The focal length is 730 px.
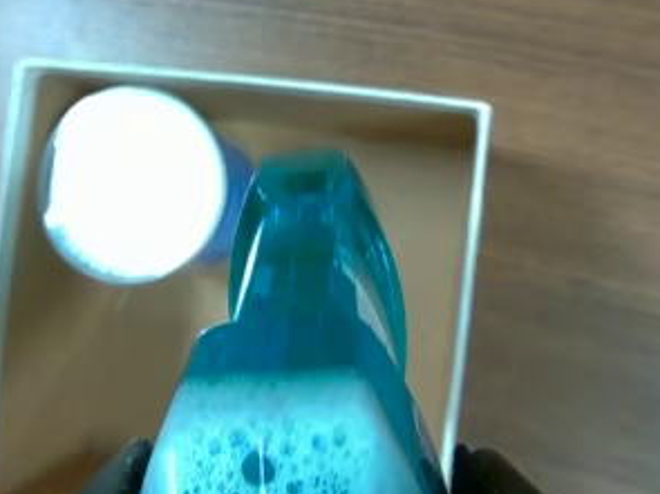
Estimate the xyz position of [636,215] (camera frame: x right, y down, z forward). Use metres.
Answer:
(0.146, -0.015, 0.345)

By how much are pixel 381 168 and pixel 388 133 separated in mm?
19

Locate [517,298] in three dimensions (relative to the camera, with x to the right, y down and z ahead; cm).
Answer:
(9.1, 2.5, 35.4)

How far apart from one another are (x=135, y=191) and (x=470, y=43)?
17.9 centimetres

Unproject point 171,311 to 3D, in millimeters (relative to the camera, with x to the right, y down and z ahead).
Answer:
(-82, 33, 379)

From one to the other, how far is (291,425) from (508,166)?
29.6cm

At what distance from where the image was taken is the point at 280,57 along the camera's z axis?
37.1 cm

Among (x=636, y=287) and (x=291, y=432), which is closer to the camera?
(x=291, y=432)

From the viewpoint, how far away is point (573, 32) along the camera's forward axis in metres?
0.349

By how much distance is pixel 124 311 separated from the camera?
383 millimetres

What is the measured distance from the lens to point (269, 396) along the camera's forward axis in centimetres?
8.2

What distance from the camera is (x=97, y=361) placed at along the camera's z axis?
371mm

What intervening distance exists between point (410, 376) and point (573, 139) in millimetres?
140

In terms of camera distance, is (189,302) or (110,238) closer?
(110,238)

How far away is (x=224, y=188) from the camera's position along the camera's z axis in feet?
0.970

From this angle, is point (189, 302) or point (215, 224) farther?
point (189, 302)

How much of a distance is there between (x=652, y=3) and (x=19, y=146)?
29.5 centimetres

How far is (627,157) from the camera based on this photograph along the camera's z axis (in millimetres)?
346

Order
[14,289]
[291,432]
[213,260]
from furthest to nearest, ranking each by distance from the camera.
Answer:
[213,260] > [14,289] > [291,432]

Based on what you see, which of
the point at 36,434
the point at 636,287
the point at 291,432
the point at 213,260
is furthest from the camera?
the point at 213,260

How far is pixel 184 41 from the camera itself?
0.379 meters

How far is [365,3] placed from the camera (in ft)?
1.194

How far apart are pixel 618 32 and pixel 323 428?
12.83 inches
